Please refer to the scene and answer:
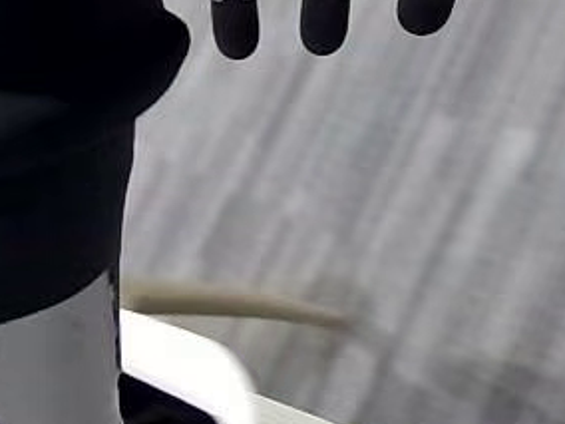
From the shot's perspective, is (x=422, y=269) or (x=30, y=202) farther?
(x=422, y=269)

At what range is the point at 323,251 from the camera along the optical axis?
82.8 cm

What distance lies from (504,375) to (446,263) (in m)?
0.133

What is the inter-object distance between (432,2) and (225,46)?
60 mm

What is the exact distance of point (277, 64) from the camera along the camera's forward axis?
1.016m

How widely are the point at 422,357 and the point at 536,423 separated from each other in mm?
128

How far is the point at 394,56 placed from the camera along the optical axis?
862 mm

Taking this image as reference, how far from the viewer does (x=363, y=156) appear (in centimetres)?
84.0

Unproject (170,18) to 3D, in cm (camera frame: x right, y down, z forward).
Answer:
(-1.2, -2.0, 6.0)

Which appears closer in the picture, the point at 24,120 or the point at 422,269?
the point at 24,120

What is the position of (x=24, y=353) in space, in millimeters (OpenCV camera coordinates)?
(-29, 16, 67)

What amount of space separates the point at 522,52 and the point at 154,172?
67.6 centimetres

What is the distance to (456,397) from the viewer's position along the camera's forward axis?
662 millimetres

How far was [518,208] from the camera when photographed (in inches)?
27.00

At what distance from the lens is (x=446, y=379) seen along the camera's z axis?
675 mm

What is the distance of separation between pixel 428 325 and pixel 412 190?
169 mm

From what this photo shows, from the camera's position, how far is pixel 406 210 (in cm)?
77.1

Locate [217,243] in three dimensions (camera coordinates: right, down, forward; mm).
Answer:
(-104, 49, 959)

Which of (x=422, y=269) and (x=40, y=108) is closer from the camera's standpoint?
(x=40, y=108)

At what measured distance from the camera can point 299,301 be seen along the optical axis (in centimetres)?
82.6

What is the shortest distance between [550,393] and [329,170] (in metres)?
0.394
